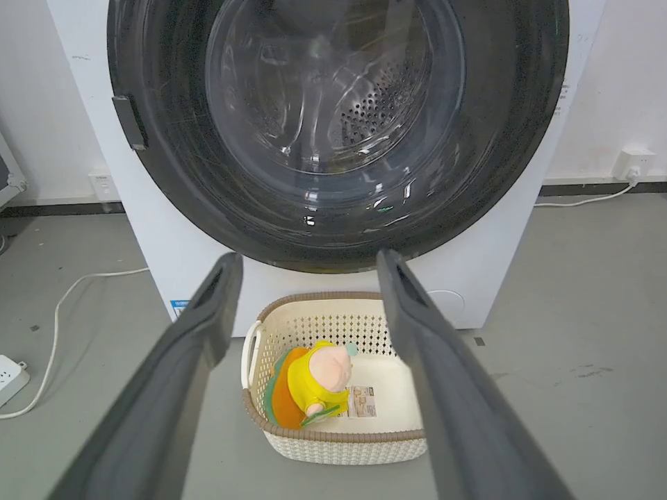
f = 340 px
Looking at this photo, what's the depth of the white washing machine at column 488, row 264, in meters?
0.580 m.

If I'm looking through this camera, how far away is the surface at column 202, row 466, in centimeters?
51.9 cm.

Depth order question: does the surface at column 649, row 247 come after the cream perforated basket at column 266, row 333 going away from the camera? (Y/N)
Y.

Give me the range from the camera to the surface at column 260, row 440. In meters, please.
0.548 m.

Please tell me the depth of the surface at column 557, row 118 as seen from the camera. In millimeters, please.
429 mm.

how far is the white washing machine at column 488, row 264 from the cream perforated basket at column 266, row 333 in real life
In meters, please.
0.392 m.

